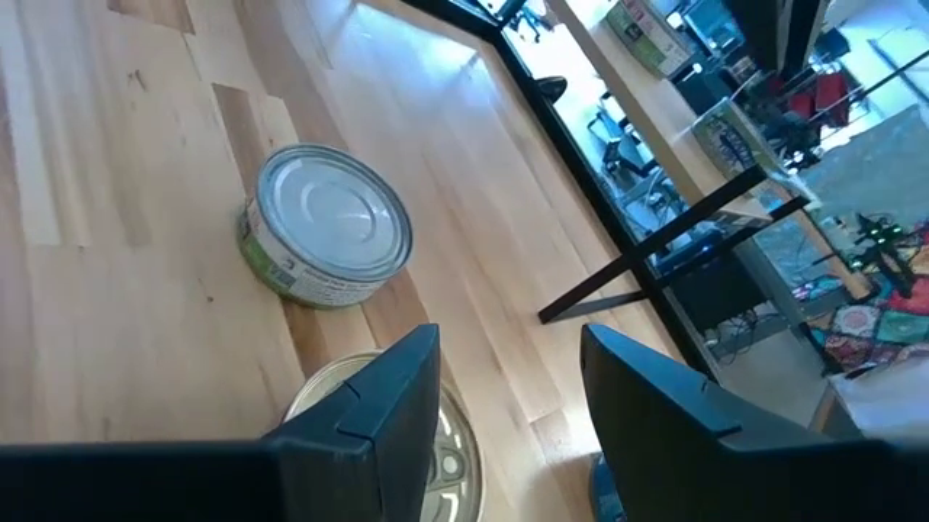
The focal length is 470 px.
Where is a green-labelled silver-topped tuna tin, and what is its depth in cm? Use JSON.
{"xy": [324, 225], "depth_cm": 23.0}
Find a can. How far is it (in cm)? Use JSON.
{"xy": [453, 500], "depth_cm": 18.2}
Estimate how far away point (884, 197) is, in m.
3.71
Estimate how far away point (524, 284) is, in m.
0.38
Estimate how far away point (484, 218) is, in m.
0.39
